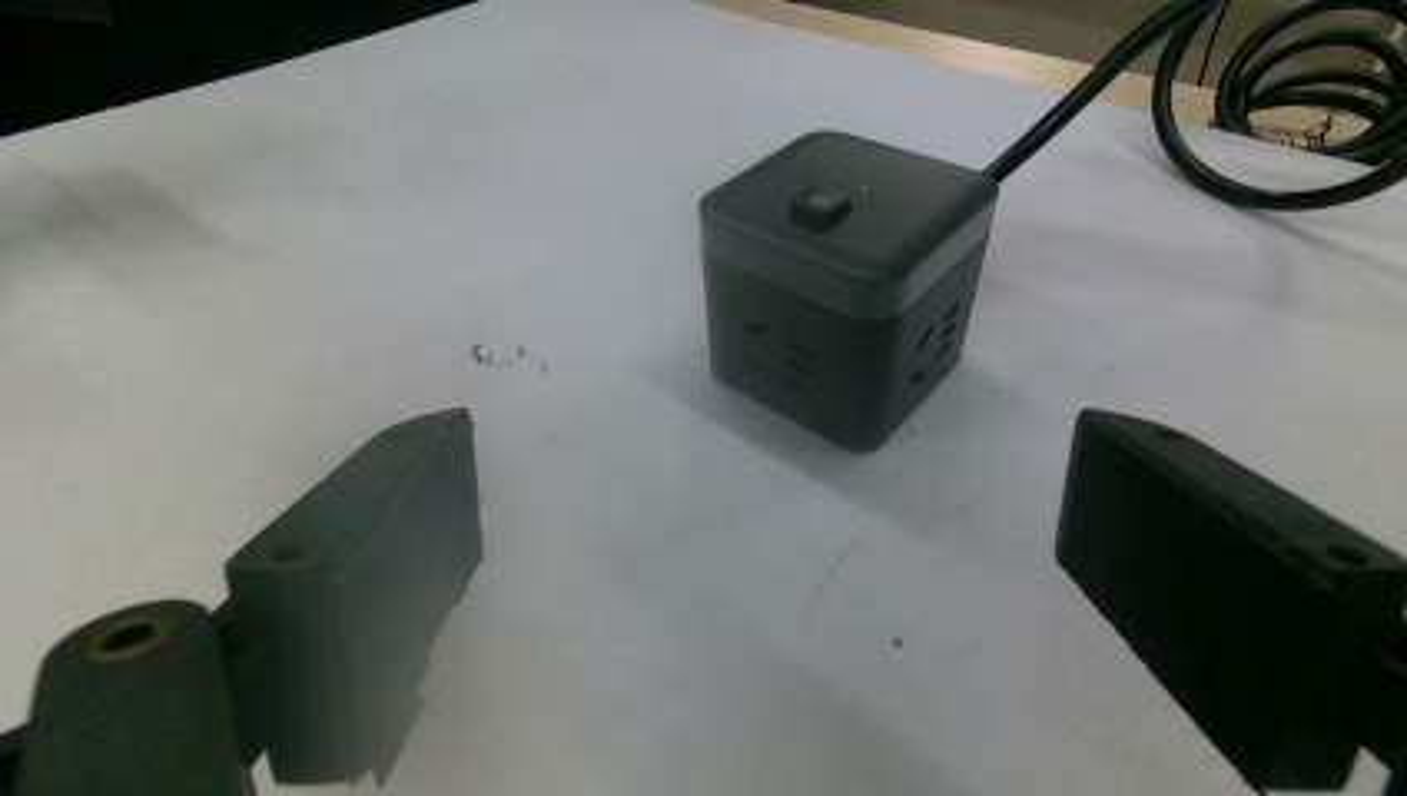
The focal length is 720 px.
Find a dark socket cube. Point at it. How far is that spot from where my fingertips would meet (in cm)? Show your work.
Where the fingertips would meet: pixel (759, 439), depth ≈ 11.2 cm
Dark socket cube: pixel (847, 306), depth ≈ 16.3 cm
Ahead = object depth − fingertip depth = 16.3 − 11.2 = 5.1 cm
Right of the fingertips ≈ 2.4 cm
Down from the fingertips ≈ -2.7 cm
Straight-line distance = √(ahead² + right² + down²) = √(5.1² + 2.4² + (-2.7)²) = 6.2 cm
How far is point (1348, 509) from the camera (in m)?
0.17
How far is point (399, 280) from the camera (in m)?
0.27
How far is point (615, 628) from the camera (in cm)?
16.2
